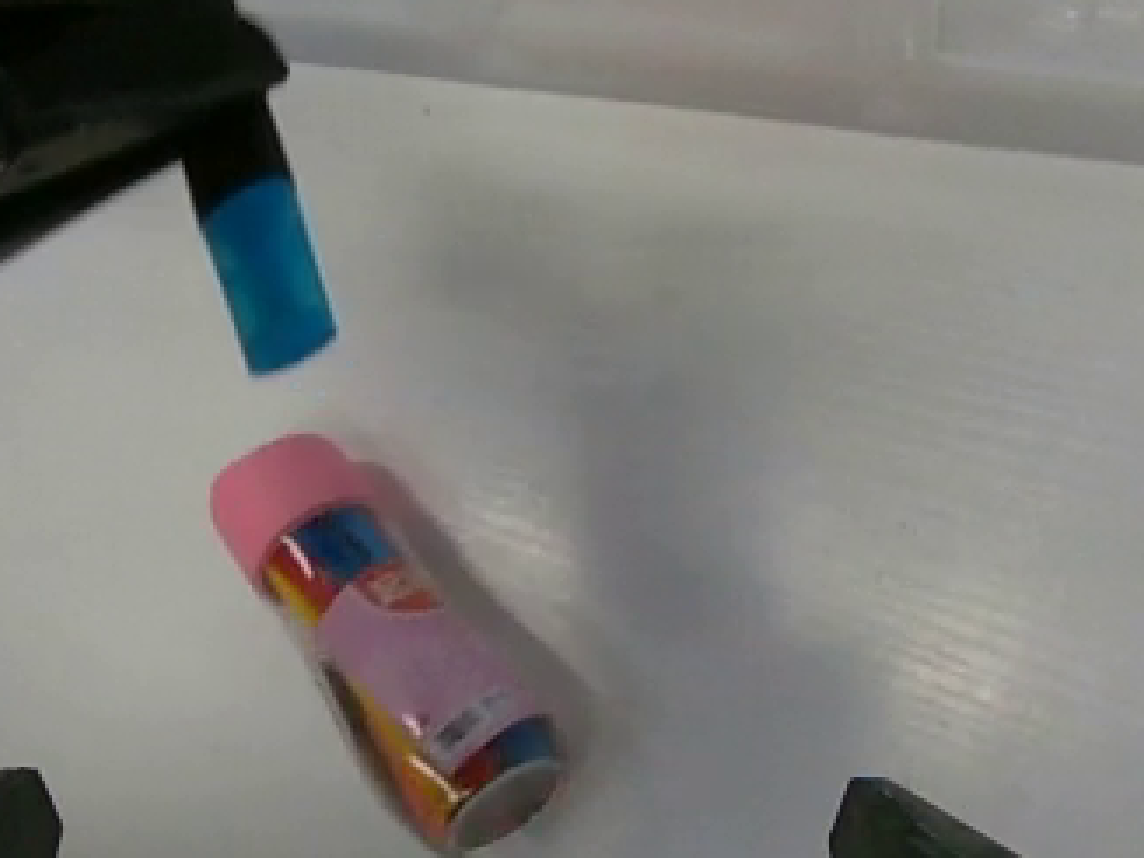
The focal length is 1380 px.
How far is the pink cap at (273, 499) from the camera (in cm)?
39.6
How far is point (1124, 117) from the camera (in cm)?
29.8
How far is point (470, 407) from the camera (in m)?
0.387
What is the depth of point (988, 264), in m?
0.323
